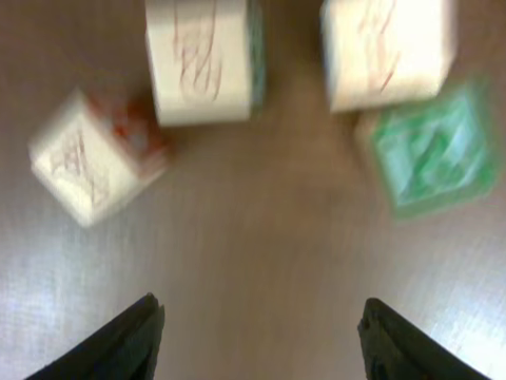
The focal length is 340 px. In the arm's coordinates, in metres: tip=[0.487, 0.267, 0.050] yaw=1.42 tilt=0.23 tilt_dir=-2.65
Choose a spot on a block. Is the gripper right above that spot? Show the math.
Block: pixel (205, 40)
Spot straight below the gripper: (277, 240)
Gap right in the picture ≈ -0.018 m
Gap up in the picture ≈ 0.074 m
Picture right, in the arm's axes = (cos(yaw), sin(yaw)) = (cos(1.42), sin(1.42)) = (0.150, 0.989)
Picture up, in the arm's axes = (-sin(yaw), cos(yaw)) = (-0.989, 0.150)
Move = gap right × picture right + gap up × picture up = -0.018 × (0.150, 0.989) + 0.074 × (-0.989, 0.150) = (-0.076, -0.007) m
Target = tip + move = (0.487, 0.267) + (-0.076, -0.007) = (0.411, 0.260) m
Length of the move = √((-0.076)² + (-0.007)²) = 0.076 m
Lined up (within 0.02 m)? 0.076 ≥ 0.02, so no
